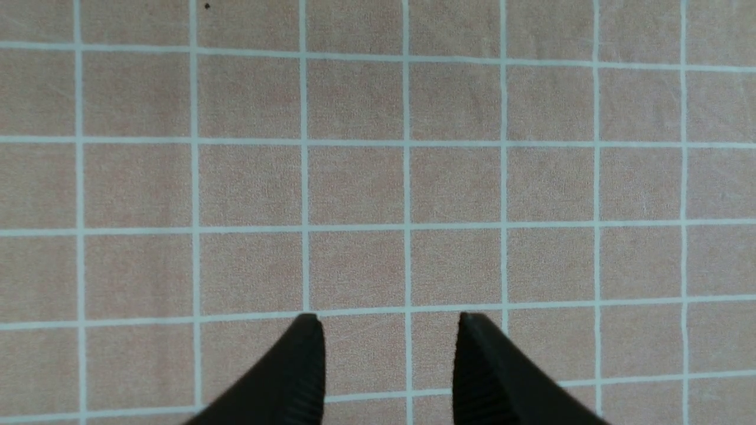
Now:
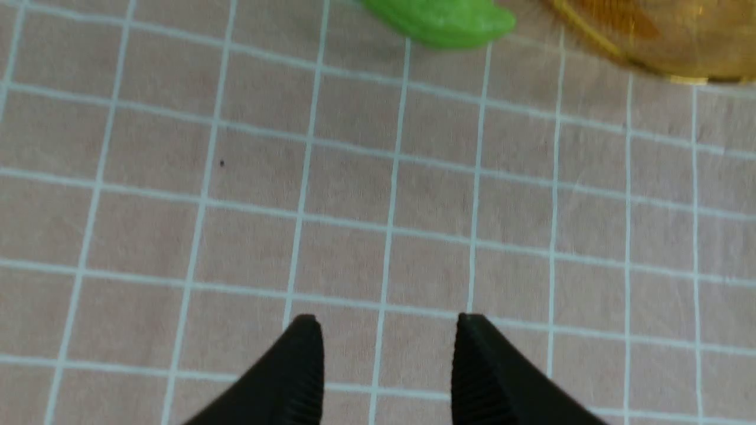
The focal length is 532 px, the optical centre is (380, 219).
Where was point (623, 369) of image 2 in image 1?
[681, 185]
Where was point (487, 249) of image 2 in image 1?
[519, 68]
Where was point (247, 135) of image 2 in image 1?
out of view
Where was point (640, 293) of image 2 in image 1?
[698, 99]
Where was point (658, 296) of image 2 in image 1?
[720, 100]
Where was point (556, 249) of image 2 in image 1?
[599, 59]
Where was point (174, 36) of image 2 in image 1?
out of view
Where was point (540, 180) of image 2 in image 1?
out of view
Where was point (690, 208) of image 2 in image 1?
out of view
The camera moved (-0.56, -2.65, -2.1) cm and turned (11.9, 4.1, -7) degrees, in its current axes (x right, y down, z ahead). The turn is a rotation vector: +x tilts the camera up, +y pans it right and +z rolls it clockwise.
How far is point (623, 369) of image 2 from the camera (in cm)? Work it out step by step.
Same point in image 1: (681, 185)
Lens distortion: small
With the camera's turn undone = (681, 185) rotated by (-11.9, -4.1, 7) degrees = (632, 329)
Parallax in y = 329 - 369 = -40 px
Pixels from centre = 329 - 219 = 110 px
Depth = (focal length * move down - pixels from centre * move ahead) / parallax = (532 * (-2.65) - 110 * (-2.1)) / (-40) = (-1409.8 - (-231)) / (-40) = -1178.8 / (-40) = 29.5 cm
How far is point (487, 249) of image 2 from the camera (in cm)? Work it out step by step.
Same point in image 1: (519, 68)
Lens distortion: small
With the camera's turn undone = (519, 68) rotated by (-11.9, -4.1, 7) degrees = (485, 198)
Parallax in y = 198 - 249 = -51 px
Pixels from centre = 198 - 219 = -21 px
Depth = (focal length * move down - pixels from centre * move ahead) / parallax = (532 * (-2.65) - (-21) * (-2.1)) / (-51) = (-1409.8 - 44.1) / (-51) = -1453.9 / (-51) = 28.5 cm
